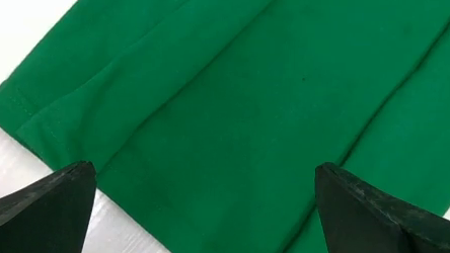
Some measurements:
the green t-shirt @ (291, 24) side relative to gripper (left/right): Right.
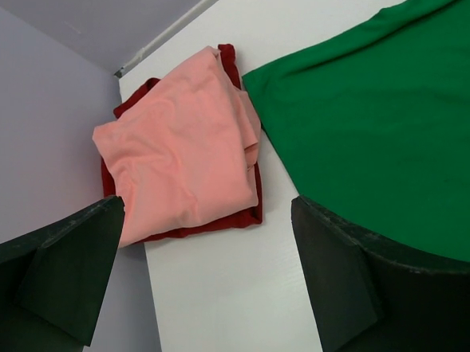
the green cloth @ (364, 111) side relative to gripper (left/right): Right.
